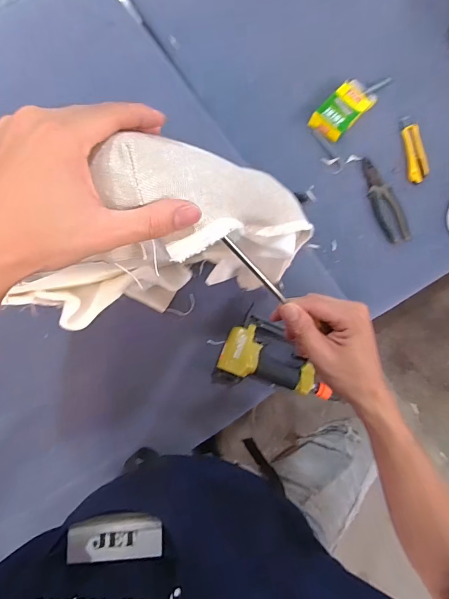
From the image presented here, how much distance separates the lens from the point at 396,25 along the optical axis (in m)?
0.961

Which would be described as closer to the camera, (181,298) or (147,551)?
(147,551)

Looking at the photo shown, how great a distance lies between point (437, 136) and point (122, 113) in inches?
34.63

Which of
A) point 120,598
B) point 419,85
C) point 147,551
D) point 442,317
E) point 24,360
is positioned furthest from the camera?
point 442,317

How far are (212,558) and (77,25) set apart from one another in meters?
1.078

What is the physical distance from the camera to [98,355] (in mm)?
688

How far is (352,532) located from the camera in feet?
2.925

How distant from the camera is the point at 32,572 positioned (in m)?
0.218

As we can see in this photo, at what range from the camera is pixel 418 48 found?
91.7cm

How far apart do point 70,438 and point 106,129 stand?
61.1 cm

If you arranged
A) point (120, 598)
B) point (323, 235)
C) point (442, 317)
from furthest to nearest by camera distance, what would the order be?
1. point (442, 317)
2. point (323, 235)
3. point (120, 598)

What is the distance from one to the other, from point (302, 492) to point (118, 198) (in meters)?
0.560

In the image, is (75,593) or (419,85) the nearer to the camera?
(75,593)

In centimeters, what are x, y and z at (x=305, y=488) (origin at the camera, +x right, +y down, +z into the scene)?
(13.1, 30.6, 61.2)

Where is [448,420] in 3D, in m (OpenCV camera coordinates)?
(0.872, 0.470, 1.474)

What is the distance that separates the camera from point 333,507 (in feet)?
1.963

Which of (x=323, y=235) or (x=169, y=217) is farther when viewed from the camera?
(x=323, y=235)

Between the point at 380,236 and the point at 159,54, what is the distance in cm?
63.9

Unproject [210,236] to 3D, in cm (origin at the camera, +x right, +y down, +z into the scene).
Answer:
(-0.9, -4.3, 26.0)

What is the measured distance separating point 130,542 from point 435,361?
157.1cm

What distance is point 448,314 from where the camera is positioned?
155.9 cm

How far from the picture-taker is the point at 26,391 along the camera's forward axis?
673 mm

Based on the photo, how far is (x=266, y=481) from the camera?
1.888 feet
